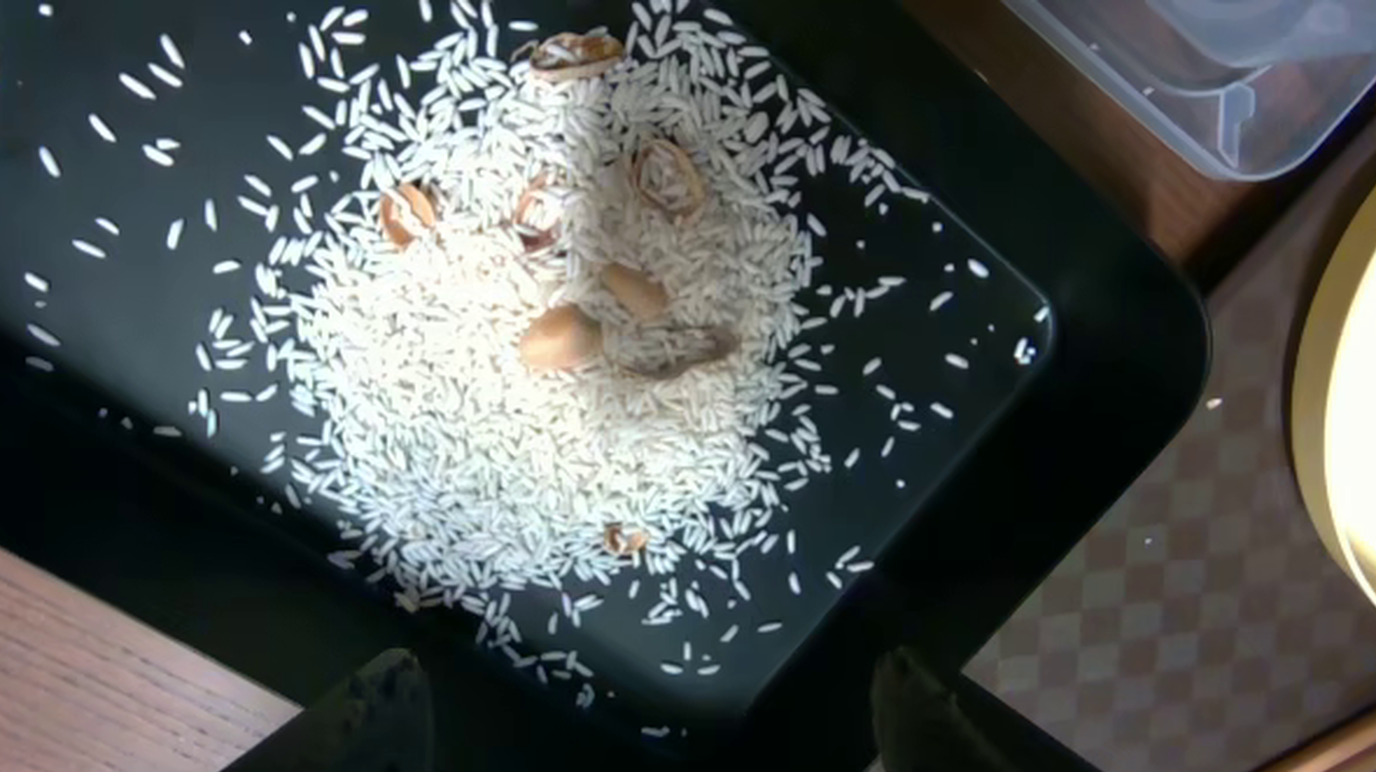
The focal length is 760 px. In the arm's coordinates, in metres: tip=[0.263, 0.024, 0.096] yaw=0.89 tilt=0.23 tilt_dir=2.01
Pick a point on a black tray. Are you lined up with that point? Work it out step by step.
Black tray: at (120, 509)
Going straight down, the gripper lands at: (603, 456)
Offset right in the image ≈ -0.110 m
Offset up in the image ≈ -0.007 m
Image right, in the arm's axes = (cos(yaw), sin(yaw)) = (cos(0.89), sin(0.89)) = (0.629, 0.777)
Image up, in the arm's axes = (-sin(yaw), cos(yaw)) = (-0.777, 0.629)
Move = offset right × image right + offset up × image up = -0.110 × (0.629, 0.777) + (-0.007) × (-0.777, 0.629) = (-0.064, -0.090) m
New position = tip + move = (0.263, 0.024) + (-0.064, -0.090) = (0.199, -0.066) m
Distance to move = √((-0.064)² + (-0.090)²) = 0.110 m
Lined up (within 0.02 m)? 0.110 ≥ 0.02, so no
